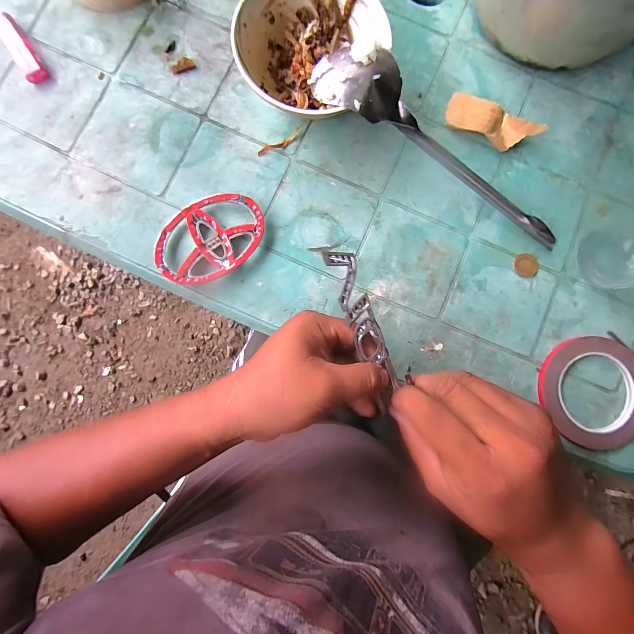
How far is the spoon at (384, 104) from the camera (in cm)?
29.8
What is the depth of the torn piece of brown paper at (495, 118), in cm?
31.9
